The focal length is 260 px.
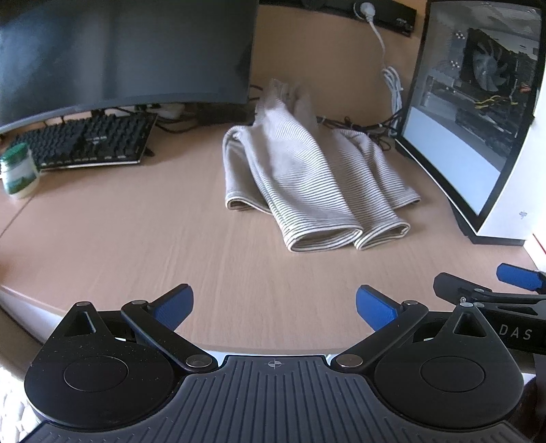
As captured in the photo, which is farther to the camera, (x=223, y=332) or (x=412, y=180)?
(x=412, y=180)

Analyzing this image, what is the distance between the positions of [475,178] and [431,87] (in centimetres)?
23.8

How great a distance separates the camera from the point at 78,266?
21.4cm

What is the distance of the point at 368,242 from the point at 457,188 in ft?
0.746

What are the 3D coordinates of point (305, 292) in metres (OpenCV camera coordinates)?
(0.030, 0.064, 0.236)

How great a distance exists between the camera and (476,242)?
0.313 m

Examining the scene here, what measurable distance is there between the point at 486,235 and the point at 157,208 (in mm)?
483

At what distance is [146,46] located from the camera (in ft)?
1.016

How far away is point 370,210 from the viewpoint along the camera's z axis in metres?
0.321

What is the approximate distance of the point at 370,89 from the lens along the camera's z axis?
540mm

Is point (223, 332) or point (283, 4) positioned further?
point (283, 4)

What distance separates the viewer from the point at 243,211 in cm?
31.5

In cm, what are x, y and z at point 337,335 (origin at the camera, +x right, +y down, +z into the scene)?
(5.5, 9.7, 20.4)

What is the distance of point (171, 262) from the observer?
0.242m

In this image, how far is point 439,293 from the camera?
0.209m

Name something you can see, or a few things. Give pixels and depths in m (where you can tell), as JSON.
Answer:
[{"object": "small green-lidded jar", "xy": [19, 170]}, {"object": "wooden desk", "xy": [137, 245], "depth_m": 0.251}, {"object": "beige striped garment", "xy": [307, 177], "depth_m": 0.328}, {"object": "curved dark monitor", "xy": [119, 55], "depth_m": 0.308}]

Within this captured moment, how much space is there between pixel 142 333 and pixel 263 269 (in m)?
0.184

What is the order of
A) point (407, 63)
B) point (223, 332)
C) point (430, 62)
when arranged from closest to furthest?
point (223, 332), point (430, 62), point (407, 63)
